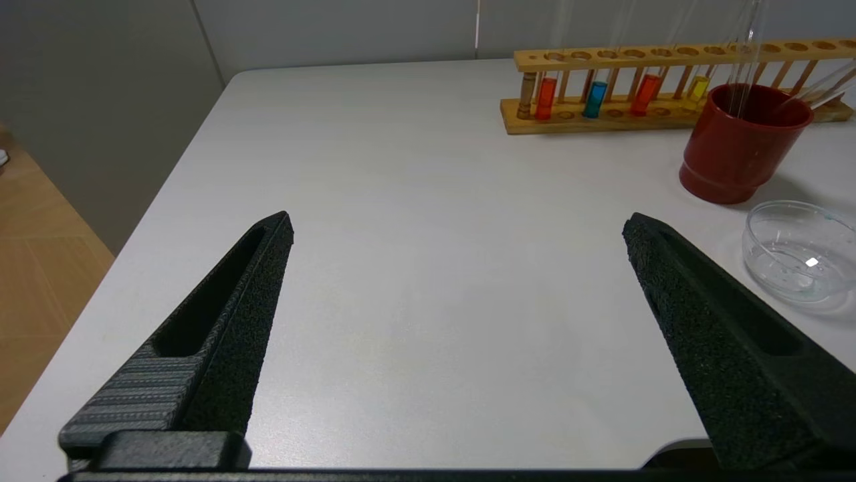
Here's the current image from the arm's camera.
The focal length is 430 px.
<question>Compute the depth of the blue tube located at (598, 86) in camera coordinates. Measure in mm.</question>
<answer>480</answer>
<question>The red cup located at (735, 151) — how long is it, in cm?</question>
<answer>11.5</answer>
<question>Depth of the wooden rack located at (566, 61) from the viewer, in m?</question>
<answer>0.452</answer>
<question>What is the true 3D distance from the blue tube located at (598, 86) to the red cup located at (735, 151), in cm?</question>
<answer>16.1</answer>
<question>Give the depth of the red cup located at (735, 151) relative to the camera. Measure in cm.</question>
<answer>37.6</answer>
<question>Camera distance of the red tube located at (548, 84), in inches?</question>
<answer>18.9</answer>
